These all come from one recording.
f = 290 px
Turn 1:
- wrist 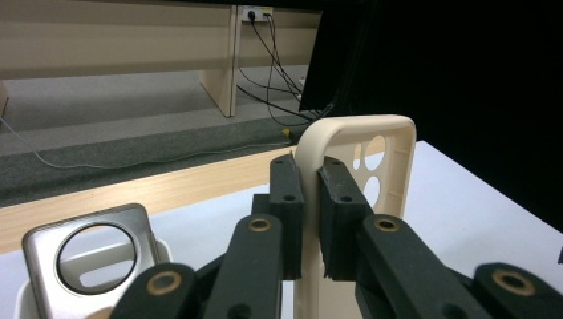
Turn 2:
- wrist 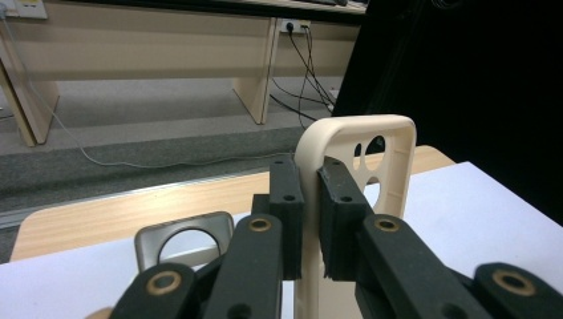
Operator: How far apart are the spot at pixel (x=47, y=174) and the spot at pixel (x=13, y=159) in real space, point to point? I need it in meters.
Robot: I get 0.20 m.
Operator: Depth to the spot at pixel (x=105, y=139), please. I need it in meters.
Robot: 1.55 m, roughly.
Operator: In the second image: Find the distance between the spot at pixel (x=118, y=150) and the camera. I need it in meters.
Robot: Maybe 1.50 m.
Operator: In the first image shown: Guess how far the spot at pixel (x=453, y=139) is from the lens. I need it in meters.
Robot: I'd estimate 1.11 m.
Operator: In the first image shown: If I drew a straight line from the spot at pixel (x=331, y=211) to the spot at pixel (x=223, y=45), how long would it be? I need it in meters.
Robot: ~1.67 m
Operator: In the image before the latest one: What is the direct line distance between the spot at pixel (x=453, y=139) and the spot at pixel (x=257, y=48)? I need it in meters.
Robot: I'd say 1.13 m.
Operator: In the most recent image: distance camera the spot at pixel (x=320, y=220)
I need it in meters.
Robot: Somewhere near 0.09 m.
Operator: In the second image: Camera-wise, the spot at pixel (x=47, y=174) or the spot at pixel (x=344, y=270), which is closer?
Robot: The spot at pixel (x=344, y=270) is closest.
